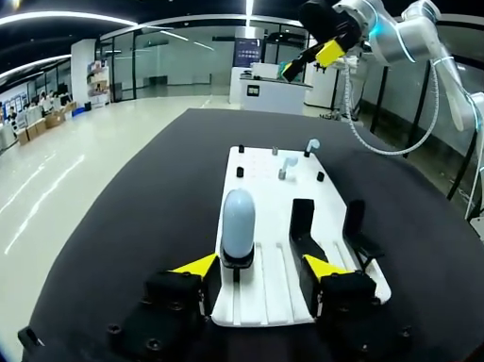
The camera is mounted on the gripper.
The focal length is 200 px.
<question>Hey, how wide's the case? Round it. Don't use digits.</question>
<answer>Two centimetres</answer>
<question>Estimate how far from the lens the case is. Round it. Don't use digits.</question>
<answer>Thirteen centimetres</answer>
